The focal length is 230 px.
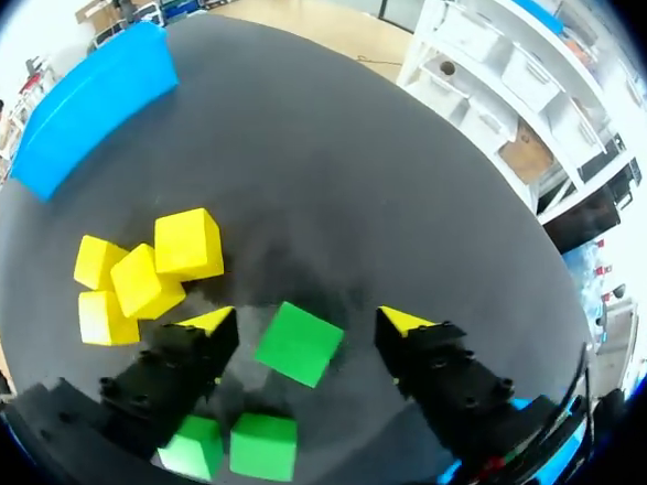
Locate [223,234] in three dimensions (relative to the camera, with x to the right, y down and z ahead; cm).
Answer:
(-5.9, -0.4, 13.0)

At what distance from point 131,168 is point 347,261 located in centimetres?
18.6

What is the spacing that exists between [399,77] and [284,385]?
1.361 metres

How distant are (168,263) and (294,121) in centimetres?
13.5

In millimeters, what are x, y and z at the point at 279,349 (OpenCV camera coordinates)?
(-18, 45, 89)

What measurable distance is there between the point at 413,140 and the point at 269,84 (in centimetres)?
14.0

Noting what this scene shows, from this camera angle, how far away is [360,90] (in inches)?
7.18

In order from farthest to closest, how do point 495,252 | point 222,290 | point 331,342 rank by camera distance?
point 495,252 > point 222,290 > point 331,342

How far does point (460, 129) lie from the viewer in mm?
957

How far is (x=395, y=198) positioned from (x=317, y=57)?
189mm

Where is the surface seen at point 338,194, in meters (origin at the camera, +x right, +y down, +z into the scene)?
(0.010, -0.030, 0.145)

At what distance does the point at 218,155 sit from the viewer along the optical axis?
0.146 meters

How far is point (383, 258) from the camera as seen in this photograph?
13.5cm

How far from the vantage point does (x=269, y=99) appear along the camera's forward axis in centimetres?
16.8

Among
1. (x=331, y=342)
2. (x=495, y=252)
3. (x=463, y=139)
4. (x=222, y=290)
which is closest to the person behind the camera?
(x=331, y=342)

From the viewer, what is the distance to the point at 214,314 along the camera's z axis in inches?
3.58

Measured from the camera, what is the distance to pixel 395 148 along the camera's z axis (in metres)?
0.162

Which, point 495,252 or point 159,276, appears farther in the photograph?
point 495,252

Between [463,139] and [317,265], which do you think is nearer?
[317,265]

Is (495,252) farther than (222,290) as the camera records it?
Yes

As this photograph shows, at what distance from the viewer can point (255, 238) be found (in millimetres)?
131

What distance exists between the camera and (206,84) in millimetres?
173

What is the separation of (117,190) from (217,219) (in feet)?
0.344
